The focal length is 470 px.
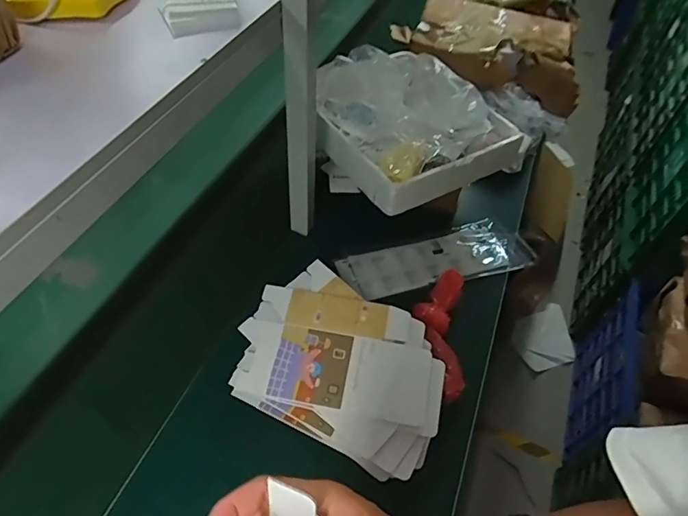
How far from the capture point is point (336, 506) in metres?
0.277

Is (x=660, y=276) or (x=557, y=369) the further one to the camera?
(x=557, y=369)

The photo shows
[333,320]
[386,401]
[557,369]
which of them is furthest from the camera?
[557,369]

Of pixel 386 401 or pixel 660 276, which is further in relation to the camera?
pixel 660 276

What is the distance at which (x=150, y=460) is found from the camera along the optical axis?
2.245 ft

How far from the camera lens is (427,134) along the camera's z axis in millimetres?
803

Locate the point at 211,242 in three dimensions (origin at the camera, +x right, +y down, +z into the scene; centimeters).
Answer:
(-28.8, -3.4, 103.0)

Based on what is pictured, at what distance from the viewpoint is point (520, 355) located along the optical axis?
5.062 ft

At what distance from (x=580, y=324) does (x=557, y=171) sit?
24.78 inches

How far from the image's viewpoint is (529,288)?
1.603 metres

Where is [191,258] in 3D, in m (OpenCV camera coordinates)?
(-0.335, 0.001, 1.038)

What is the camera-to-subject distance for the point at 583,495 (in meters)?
1.174

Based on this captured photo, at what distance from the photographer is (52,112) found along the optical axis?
0.497 metres

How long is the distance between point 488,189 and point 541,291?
712 mm

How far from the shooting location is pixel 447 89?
87.8cm

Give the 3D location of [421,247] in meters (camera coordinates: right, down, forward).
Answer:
(0.160, -0.022, 0.975)

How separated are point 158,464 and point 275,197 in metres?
0.520

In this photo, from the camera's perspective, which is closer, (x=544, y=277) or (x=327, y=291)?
(x=327, y=291)

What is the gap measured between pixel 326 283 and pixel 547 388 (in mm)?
1058

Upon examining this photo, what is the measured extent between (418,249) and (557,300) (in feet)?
3.034

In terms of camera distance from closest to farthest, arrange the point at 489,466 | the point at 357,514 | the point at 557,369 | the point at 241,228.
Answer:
the point at 357,514, the point at 241,228, the point at 489,466, the point at 557,369

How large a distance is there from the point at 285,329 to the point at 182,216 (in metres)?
0.424

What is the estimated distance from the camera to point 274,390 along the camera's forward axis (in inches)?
27.32
